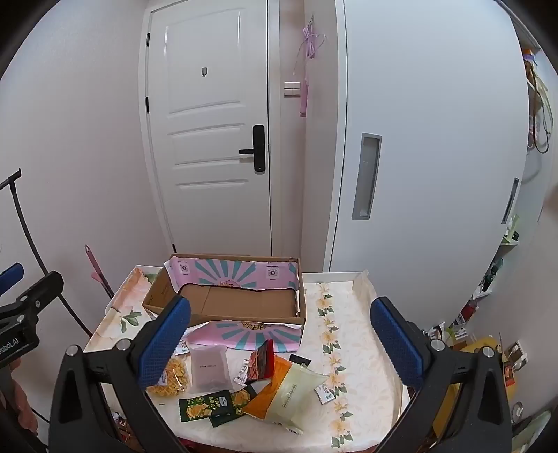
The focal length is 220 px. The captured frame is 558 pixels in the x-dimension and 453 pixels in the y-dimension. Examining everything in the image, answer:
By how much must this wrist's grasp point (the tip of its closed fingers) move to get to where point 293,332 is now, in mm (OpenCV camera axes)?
(23, 130, 222)

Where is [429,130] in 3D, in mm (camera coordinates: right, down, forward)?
(341, -245, 350)

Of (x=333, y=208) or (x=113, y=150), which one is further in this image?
(x=113, y=150)

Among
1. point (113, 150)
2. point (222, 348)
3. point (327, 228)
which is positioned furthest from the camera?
point (113, 150)

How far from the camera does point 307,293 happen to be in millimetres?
513

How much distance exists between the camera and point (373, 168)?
41.2 centimetres

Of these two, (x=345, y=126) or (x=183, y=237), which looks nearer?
(x=345, y=126)

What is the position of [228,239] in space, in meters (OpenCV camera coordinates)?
(-0.350, 0.007, 1.452)

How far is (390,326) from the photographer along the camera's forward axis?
8.3cm

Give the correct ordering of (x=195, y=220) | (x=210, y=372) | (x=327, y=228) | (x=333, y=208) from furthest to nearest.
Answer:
(x=195, y=220)
(x=327, y=228)
(x=333, y=208)
(x=210, y=372)

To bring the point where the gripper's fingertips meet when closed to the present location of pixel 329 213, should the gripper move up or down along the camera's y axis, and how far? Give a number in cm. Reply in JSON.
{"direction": "up", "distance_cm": 9.5}

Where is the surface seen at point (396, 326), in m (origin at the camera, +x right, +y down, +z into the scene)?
(0.052, 0.039, 0.079)

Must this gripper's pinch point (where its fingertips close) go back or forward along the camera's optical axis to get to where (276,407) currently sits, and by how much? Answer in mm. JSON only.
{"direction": "forward", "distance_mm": 115}

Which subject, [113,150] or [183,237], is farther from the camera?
[183,237]

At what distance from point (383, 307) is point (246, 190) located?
1236mm

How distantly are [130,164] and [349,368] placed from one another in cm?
137.5

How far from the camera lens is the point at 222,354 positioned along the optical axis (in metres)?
0.350

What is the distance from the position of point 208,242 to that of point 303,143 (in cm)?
92.4

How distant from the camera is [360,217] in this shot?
47.5cm

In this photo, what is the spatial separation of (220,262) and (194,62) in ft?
3.784

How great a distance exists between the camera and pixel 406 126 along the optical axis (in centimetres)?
35.4

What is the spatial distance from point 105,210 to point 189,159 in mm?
585

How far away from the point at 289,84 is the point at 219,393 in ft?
4.139

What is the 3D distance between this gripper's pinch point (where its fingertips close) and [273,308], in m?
0.364

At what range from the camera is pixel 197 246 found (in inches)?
58.63

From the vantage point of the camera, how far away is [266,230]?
4.618ft

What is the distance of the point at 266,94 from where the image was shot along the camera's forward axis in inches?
37.71
